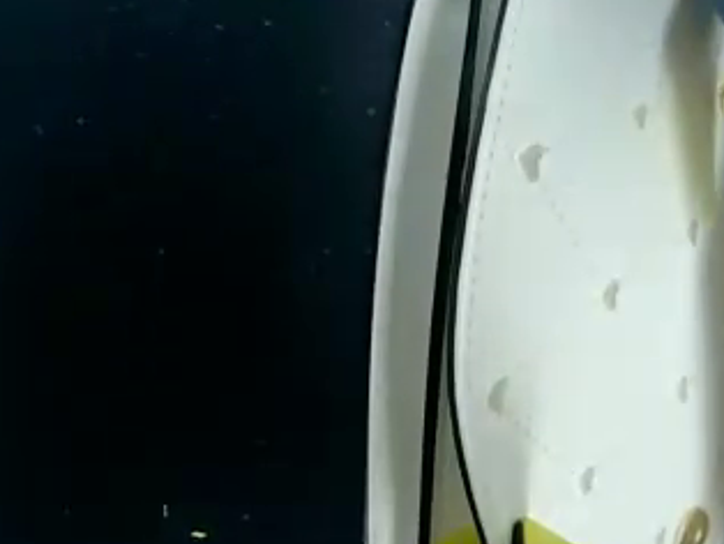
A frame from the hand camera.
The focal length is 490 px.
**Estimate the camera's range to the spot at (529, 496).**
9.9 cm

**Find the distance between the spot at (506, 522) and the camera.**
9.3 cm

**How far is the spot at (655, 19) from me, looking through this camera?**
11.2 cm

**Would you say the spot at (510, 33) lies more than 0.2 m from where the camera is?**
no

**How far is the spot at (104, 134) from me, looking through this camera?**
10.5 cm

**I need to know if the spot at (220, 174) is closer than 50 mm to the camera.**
no

